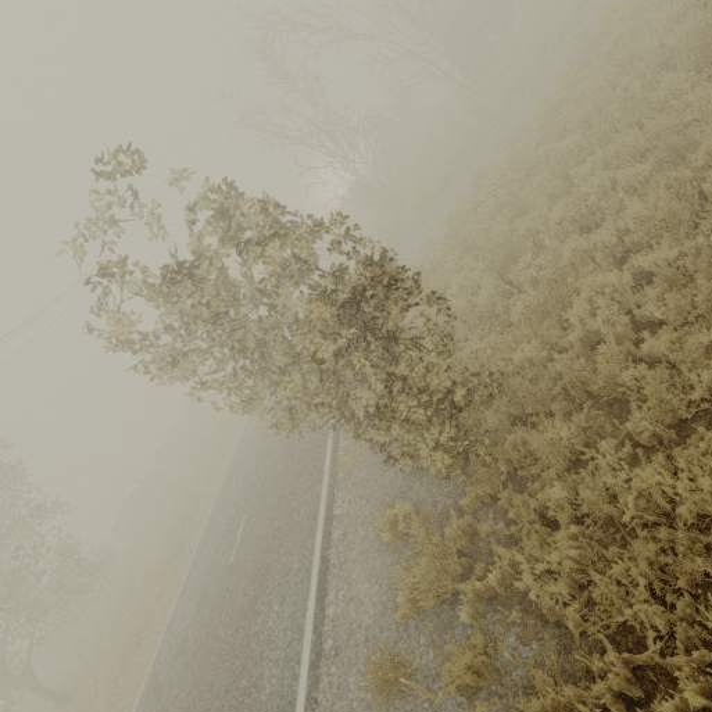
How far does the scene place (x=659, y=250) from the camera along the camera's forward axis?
5868 mm

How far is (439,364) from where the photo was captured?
18.3 feet

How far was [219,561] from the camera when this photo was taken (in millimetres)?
11781

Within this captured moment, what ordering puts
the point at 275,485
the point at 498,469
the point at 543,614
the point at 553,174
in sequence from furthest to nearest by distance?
the point at 275,485
the point at 553,174
the point at 498,469
the point at 543,614

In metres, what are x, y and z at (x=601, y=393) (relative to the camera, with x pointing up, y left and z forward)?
(-0.46, -2.96, 5.27)

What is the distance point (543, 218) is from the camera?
29.1 ft

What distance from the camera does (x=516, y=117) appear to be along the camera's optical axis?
15.8 m

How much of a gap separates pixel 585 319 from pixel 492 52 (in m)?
22.3

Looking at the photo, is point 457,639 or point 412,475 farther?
point 412,475

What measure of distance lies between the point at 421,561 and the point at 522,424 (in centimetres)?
260

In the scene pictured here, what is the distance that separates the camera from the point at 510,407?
6.54 m

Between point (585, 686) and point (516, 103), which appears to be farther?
point (516, 103)

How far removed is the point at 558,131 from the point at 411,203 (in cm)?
916

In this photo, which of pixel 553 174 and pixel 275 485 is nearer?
pixel 553 174

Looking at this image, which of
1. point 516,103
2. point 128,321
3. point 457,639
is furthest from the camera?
point 516,103

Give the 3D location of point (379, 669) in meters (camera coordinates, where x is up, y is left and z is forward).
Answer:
(-3.64, -0.28, 5.06)

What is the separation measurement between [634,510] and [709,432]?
1017 mm

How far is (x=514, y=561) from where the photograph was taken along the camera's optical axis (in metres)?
4.85

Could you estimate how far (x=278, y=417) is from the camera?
26.3 feet

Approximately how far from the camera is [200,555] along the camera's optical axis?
13624mm

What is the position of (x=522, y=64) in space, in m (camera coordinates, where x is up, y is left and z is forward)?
(11.88, -6.82, 18.24)

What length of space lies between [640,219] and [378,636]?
23.4 ft

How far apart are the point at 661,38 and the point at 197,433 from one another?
28.1 meters
